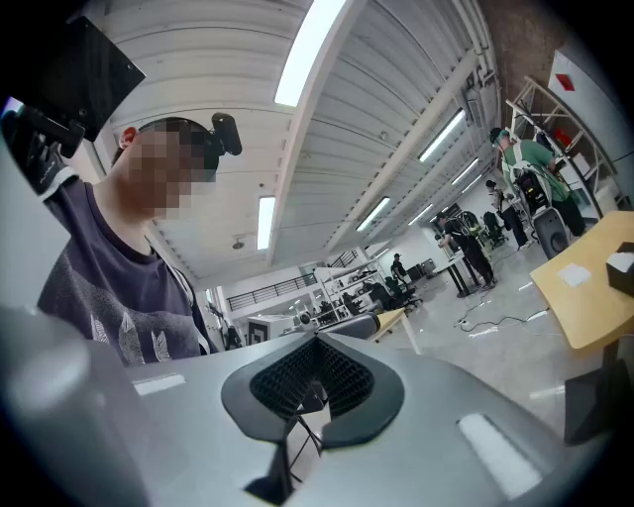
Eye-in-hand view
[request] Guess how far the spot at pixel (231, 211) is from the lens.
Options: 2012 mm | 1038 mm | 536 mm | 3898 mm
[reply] 2012 mm
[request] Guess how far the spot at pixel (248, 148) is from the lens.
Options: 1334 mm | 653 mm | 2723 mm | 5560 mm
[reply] 1334 mm
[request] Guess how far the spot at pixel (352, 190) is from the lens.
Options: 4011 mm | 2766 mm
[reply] 2766 mm
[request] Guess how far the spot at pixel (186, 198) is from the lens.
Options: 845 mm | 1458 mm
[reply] 1458 mm
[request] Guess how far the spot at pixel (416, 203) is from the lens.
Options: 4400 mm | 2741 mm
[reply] 4400 mm
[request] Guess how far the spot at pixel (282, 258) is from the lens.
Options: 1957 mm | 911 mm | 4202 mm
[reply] 4202 mm
